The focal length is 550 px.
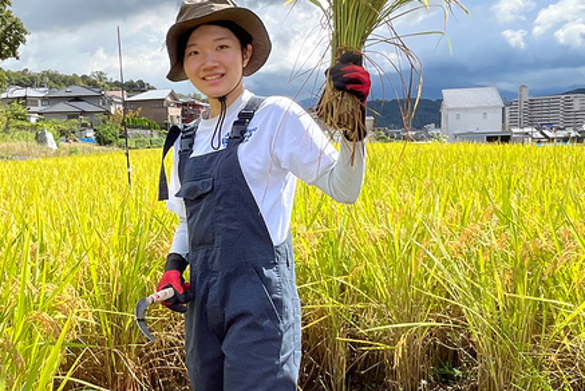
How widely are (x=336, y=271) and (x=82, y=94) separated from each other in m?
68.8

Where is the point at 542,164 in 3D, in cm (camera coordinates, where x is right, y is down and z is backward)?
(207, -27, -508)

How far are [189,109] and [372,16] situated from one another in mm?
1101

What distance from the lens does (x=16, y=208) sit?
9.05ft

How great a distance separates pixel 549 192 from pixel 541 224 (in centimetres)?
72

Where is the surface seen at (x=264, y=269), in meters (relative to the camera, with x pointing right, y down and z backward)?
(-0.07, 0.18, -1.37)

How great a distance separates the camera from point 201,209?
1450 mm

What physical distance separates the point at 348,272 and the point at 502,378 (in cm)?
68

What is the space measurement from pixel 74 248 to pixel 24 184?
2.79m

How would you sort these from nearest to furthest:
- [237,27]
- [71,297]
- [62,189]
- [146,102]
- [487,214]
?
[71,297] → [237,27] → [487,214] → [62,189] → [146,102]

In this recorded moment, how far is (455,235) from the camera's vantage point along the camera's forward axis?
2.21 m

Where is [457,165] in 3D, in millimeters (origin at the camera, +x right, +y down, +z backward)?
(1473, -278, -5403)

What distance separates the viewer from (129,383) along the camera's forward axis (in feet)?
5.89

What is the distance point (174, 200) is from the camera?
1.66 meters

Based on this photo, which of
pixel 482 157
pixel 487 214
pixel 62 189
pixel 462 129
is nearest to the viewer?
pixel 487 214

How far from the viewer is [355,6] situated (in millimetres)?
1497

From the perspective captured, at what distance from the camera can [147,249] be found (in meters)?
2.14

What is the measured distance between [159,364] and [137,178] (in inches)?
130

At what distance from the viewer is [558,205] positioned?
248 centimetres

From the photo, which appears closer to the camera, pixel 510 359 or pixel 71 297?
pixel 71 297

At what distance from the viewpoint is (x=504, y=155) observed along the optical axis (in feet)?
22.2

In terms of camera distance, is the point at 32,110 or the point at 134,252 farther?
the point at 32,110
